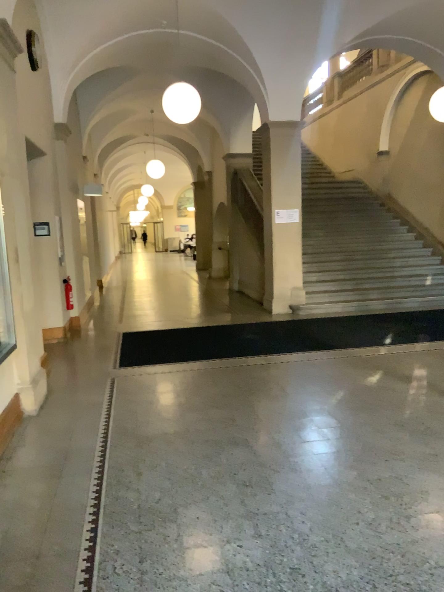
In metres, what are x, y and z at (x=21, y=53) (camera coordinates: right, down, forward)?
(-1.78, -2.10, 4.39)

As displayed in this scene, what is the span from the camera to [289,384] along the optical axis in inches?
194

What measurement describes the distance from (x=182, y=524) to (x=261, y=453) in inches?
37.0

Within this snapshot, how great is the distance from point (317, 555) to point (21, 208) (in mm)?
3493

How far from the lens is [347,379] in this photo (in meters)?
4.96

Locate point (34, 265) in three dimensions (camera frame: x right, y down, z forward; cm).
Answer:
(-179, -23, 475)

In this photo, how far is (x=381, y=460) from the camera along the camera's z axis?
3264mm

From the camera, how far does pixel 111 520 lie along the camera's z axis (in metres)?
2.69

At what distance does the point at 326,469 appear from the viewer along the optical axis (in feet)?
10.4

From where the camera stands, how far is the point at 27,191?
4.49 m

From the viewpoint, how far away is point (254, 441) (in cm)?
361

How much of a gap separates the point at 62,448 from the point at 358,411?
2349 mm

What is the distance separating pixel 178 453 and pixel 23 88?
3422 mm

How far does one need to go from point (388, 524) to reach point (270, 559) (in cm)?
68

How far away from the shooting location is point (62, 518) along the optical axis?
8.95 feet

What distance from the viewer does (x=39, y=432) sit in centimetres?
389

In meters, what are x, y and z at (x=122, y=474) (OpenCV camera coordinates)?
(-0.63, 1.19, 3.19)
